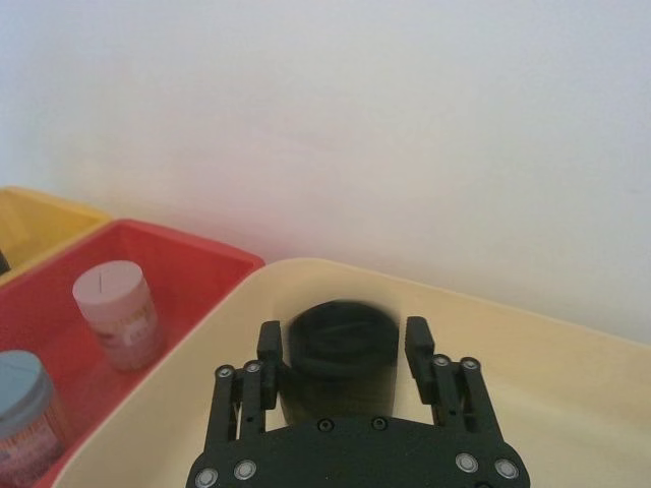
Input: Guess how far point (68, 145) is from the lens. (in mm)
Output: Approx. 479 millimetres
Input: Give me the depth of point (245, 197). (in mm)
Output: Approx. 406 millimetres
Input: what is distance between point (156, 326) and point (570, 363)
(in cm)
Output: Approx. 32.0 centimetres
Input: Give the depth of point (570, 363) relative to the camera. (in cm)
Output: Approx. 28.7 centimetres
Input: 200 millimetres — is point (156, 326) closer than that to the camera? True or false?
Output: False
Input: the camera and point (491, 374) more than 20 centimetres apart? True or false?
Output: True
